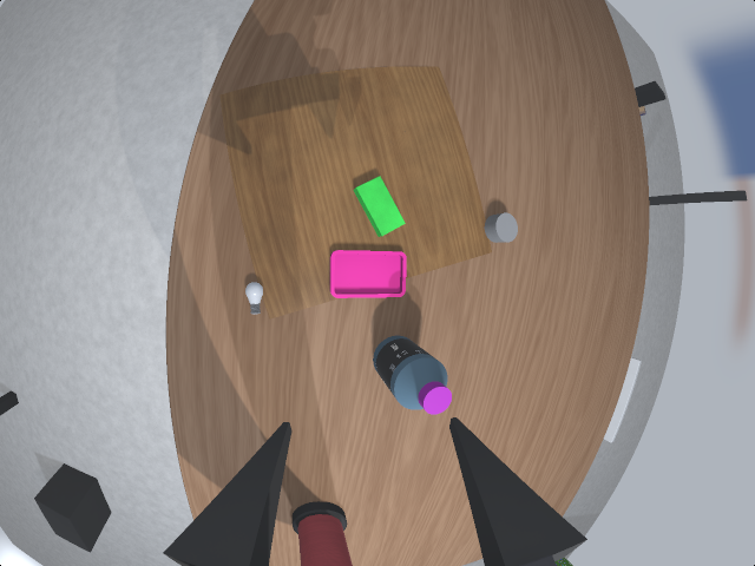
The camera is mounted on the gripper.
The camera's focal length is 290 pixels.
The bulb within 60 centimetres of the fingers' ends?
yes
Where is the bottle left-right relative to the gripper fingers, and how far? A rough figure will do. Say it as you would aloud.
right by four centimetres
How much should the hand move in the plane normal to the approach direction to point right at the cylinder? A rough figure will do. Say it as you would aloud.
right by eighteen centimetres, up by four centimetres
How far ahead of the fingertips, along the gripper's axis, is the bottle? A rough figure will do. Say it as you would aloud.
fourteen centimetres
Is my end effector aligned on the tray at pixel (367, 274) inside 3 centimetres?
yes
how far is the hand from the block at the finger tips
A rough figure will do. Say it as you would aloud.
twenty-six centimetres
Give me the side offset to the spot at pixel (441, 92), measured from the fingertips. A rough figure will do. Say it as you would aloud.
right by eleven centimetres
Give the lateral move that would center the gripper on the spot at pixel (185, 472). A rough figure will do. Say it as you would aloud.
left by twenty-eight centimetres
